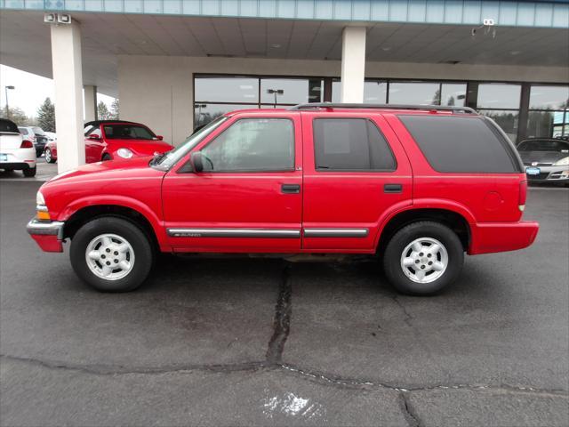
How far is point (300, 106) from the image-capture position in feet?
15.0

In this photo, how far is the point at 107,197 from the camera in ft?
14.0

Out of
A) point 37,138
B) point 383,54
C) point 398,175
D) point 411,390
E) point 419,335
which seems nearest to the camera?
point 411,390

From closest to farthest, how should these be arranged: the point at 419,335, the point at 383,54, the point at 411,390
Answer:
the point at 411,390, the point at 419,335, the point at 383,54

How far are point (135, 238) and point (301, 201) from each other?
1621 mm

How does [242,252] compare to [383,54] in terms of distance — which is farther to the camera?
[383,54]

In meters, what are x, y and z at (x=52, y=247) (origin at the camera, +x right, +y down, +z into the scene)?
(-2.23, 0.33, 4.38)

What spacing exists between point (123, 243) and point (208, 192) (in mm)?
990

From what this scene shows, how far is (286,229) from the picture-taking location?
4.30m

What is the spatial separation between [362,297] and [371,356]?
1200 mm

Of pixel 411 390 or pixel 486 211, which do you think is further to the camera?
pixel 486 211

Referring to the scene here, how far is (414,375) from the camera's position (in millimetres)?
3037

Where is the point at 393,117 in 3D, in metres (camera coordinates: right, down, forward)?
(1.07, -0.94, 4.48)

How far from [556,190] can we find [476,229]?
397 inches

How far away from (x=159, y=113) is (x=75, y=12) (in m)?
6.19

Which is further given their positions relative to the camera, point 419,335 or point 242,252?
point 242,252

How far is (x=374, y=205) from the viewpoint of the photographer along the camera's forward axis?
4309 mm

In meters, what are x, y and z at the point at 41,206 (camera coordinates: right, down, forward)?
(-2.33, -0.06, 4.36)

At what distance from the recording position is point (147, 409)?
8.61ft

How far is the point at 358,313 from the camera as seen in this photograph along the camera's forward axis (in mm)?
4070

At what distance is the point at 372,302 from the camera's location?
436cm

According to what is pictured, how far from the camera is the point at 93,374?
299 cm

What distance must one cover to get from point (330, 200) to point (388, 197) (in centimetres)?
55
